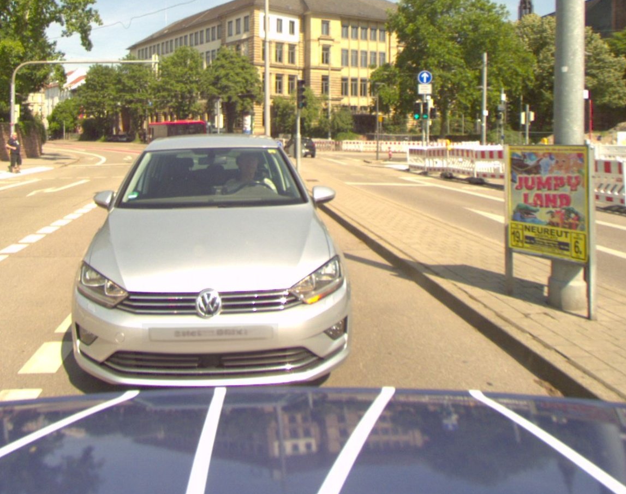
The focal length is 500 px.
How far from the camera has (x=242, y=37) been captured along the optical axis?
66231 millimetres

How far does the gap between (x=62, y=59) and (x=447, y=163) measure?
71.2 feet

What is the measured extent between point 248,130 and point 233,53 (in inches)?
394

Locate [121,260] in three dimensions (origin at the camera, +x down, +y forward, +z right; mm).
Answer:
(97, 3045, -1213)

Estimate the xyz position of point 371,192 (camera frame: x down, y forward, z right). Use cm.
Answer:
(-157, 1436, 152)

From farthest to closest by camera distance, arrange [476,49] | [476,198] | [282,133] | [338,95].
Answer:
[338,95], [282,133], [476,49], [476,198]

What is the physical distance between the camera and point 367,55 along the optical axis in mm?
75733

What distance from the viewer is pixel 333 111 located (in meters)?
60.4

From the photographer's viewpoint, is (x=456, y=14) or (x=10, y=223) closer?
(x=10, y=223)

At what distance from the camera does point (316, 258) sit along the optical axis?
3367 mm

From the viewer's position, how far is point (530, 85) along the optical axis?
60116 mm

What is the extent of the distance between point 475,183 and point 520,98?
6081 centimetres

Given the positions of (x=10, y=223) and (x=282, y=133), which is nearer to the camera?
(x=10, y=223)

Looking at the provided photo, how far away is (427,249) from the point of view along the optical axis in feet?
22.8

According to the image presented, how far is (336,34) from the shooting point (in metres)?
70.9

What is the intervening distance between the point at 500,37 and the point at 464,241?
183ft

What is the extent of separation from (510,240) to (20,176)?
21096mm

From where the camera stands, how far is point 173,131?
1954 inches

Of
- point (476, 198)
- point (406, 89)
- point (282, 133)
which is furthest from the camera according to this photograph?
point (282, 133)

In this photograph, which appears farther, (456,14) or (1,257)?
(456,14)

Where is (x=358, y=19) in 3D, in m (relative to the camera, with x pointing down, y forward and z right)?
(-34.58, 73.29, 7.02)

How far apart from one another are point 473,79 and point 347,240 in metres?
55.1

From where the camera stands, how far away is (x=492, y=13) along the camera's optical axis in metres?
55.2
